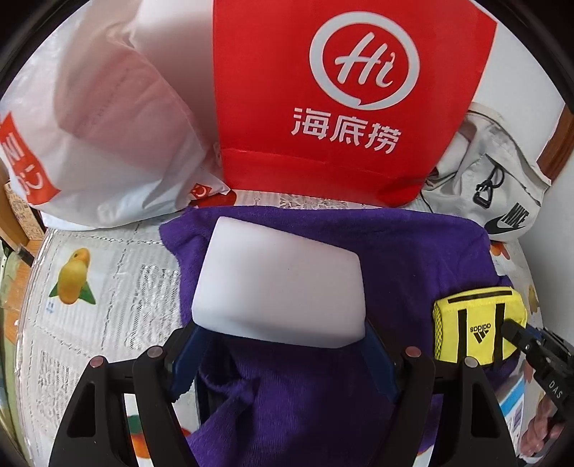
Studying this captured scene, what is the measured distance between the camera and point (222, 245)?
9.8 cm

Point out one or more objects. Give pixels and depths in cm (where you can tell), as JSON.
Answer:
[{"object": "purple towel", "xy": [394, 263], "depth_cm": 20.1}, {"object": "white sponge block", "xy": [280, 284], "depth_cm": 9.7}, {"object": "fruit-print tablecloth", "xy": [90, 295]}]

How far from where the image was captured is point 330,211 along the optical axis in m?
0.18

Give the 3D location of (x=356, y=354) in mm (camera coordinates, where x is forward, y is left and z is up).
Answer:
(153, -57, -83)

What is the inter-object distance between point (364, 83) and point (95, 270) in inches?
11.47

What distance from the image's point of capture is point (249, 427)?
11.4 cm

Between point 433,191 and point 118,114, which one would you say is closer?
point 118,114

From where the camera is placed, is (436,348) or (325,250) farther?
(436,348)

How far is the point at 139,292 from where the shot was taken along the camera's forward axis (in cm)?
16.1

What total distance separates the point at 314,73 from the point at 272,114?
0.164 ft

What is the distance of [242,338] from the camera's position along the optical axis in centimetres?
14.8

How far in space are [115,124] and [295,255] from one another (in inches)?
5.86

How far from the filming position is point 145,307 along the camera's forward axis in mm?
156

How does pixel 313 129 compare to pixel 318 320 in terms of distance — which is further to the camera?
pixel 313 129

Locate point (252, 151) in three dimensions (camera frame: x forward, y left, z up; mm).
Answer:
(191, 29, 92)

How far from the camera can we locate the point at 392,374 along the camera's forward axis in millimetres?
65

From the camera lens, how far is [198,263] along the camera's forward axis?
147 mm

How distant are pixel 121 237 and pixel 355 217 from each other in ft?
0.76
